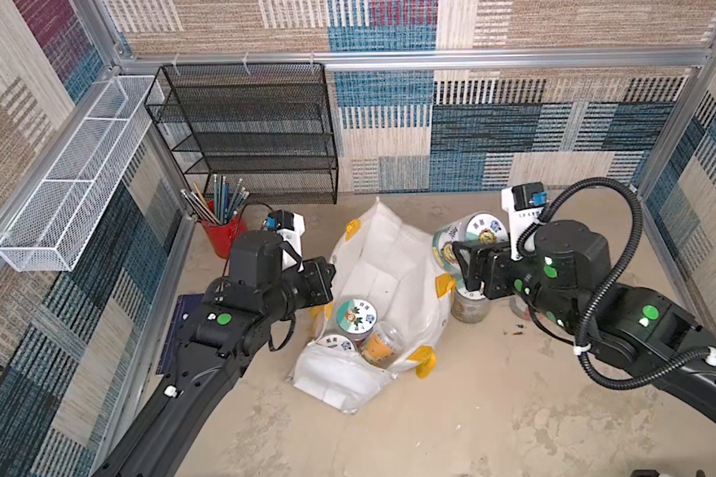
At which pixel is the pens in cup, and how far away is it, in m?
(219, 206), 1.064 m
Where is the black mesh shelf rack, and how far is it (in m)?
(264, 132), 1.115 m
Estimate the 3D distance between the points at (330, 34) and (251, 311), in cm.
60.8
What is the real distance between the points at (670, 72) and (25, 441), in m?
1.36
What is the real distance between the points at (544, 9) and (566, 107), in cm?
25.0
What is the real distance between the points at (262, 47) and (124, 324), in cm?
63.2
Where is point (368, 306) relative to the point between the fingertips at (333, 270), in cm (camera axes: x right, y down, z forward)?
4.8, 8.0, 14.2
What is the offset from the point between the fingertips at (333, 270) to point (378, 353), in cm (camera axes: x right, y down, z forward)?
7.0, 15.5, 7.9
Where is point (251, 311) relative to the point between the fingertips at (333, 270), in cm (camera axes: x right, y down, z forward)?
-7.3, 3.8, -20.3
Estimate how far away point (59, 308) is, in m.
0.80
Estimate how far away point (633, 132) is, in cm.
113.5
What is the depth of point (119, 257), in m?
0.97
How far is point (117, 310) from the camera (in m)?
0.96
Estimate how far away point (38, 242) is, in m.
0.70
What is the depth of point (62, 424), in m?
0.80
